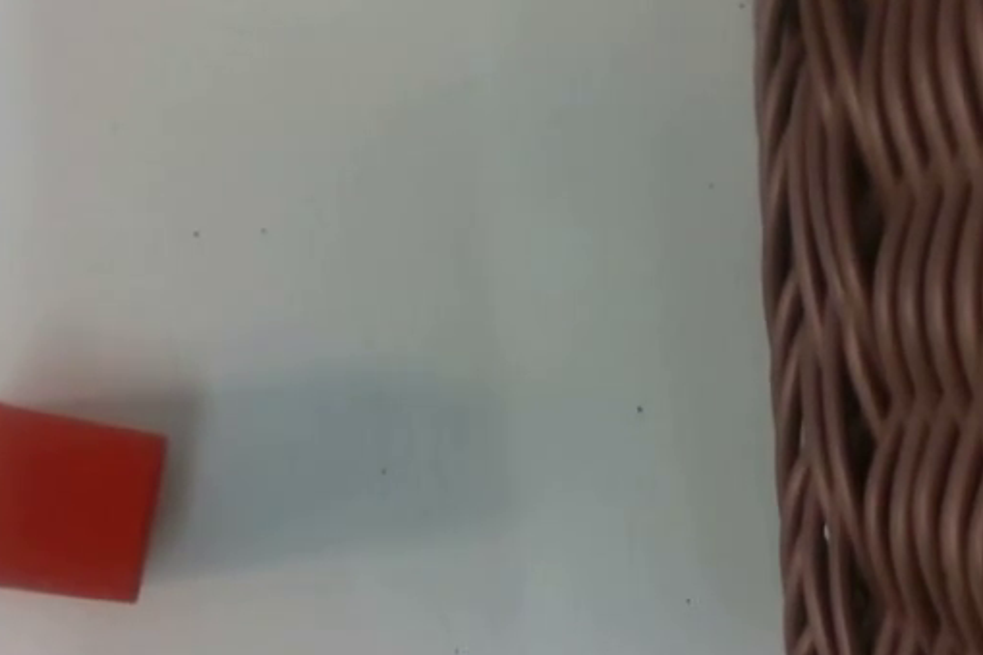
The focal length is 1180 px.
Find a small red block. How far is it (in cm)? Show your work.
Location: (62, 491)
Endpoints: (42, 593), (75, 420)
Size in pixels = √((75 - 42)² + (593 - 420)²) = 176 px
True size ≈ 3.0 cm
Distance = focal length × true size / size in pixels = 1180 × 3.0 / 176 = 20.1 cm
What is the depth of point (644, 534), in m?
0.28
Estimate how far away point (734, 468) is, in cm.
29.7
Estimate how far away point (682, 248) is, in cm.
29.2
